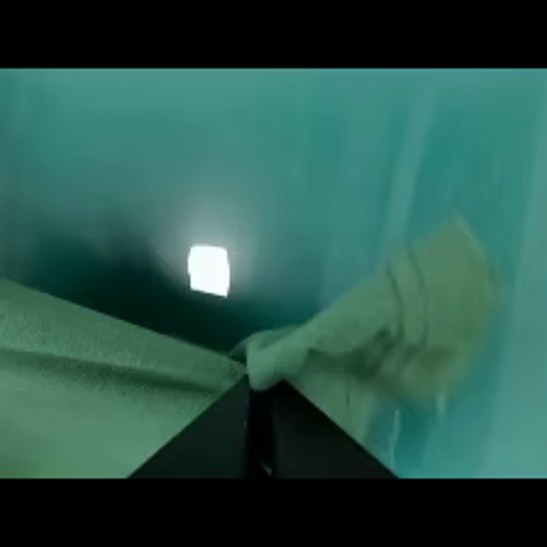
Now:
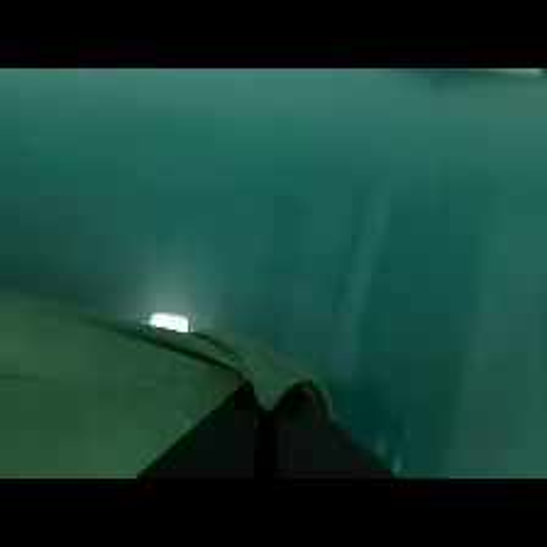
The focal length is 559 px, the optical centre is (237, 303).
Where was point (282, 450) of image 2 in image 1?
on the gripper
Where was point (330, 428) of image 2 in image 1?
on the gripper
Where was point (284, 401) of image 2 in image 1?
on the gripper
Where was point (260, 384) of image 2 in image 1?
on the gripper
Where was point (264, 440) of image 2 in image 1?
on the gripper
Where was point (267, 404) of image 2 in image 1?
on the gripper
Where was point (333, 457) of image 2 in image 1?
on the gripper
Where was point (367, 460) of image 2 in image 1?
on the gripper
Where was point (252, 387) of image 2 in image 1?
on the gripper
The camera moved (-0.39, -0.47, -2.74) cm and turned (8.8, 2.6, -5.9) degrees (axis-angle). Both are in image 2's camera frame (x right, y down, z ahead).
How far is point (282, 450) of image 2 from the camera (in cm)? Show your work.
Same point in image 1: it moves with the camera, so can't triangulate
Depth by eye ≈ 12.0 cm
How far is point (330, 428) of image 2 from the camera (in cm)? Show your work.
Same point in image 1: it moves with the camera, so can't triangulate
Depth by eye ≈ 12.7 cm
